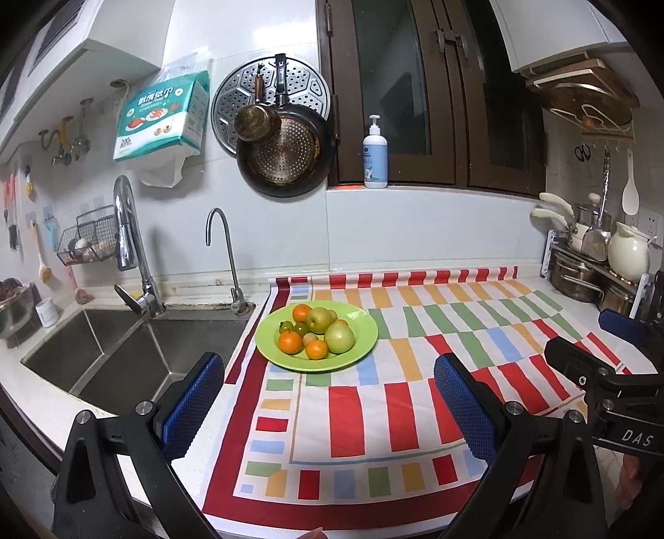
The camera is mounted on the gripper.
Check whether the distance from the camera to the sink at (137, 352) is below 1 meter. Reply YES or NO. YES.
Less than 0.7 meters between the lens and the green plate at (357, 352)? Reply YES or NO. YES.
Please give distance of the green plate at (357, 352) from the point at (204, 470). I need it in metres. 0.288
